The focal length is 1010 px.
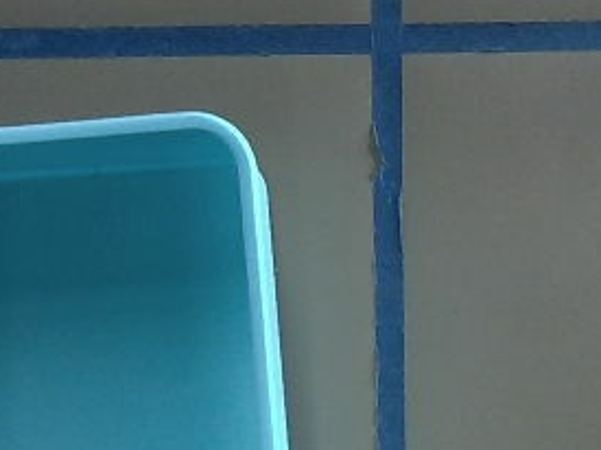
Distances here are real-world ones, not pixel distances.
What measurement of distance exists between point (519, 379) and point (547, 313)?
0.083 ft

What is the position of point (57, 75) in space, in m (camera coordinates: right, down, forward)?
(-0.081, -0.051, 0.354)

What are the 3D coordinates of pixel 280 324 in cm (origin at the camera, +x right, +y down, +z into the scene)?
(-0.7, 3.5, 35.3)

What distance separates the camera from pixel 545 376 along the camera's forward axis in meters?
0.347

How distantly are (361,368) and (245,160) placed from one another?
116mm

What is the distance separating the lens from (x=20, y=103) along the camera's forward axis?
0.355m

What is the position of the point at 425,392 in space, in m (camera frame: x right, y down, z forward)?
(0.044, 0.059, 0.350)

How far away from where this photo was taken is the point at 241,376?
35.2cm

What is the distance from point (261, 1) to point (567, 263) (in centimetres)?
13.8

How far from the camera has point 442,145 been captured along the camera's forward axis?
345mm

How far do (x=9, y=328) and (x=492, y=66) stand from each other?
0.616 ft

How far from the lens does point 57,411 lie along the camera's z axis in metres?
0.357

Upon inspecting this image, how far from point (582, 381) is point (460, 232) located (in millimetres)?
68

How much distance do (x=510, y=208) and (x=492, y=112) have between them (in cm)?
3.4

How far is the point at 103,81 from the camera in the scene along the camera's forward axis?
1.156ft

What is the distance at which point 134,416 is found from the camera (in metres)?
0.355

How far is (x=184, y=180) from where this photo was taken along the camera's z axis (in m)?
0.350

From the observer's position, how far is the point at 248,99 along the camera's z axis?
0.349 m
